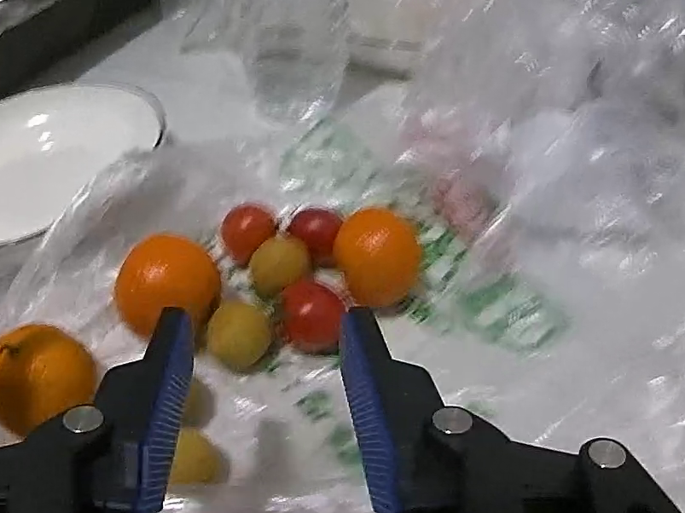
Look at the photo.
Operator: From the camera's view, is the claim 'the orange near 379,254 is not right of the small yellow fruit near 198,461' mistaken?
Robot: yes
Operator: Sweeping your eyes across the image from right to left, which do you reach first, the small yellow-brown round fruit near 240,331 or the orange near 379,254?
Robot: the orange
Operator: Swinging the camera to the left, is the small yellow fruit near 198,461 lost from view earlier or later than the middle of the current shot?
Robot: later
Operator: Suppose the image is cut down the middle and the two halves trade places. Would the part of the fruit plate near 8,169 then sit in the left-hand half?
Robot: no
